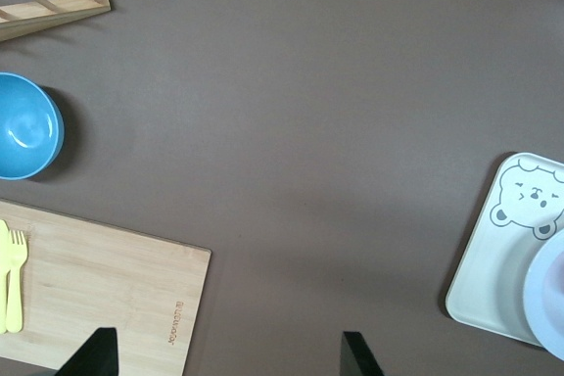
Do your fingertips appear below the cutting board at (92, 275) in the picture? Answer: Yes.
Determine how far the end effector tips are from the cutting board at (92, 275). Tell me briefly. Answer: I estimate 0.444 m.
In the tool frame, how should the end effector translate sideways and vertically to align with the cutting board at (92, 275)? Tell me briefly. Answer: You'd move 0.224 m to the left and 0.068 m down.
